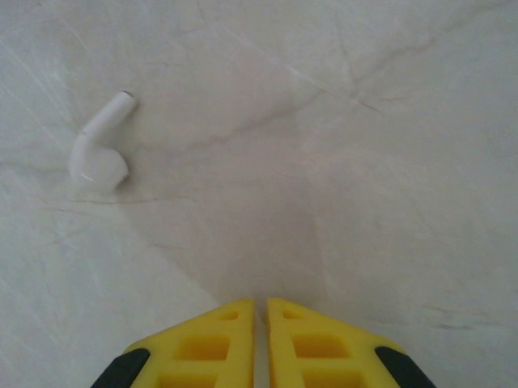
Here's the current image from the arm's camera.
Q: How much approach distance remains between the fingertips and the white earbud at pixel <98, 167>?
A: 2.8 centimeters
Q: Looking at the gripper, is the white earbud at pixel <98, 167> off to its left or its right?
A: left
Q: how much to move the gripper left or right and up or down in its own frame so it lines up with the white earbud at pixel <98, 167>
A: left 5.2 centimeters and up 3.5 centimeters
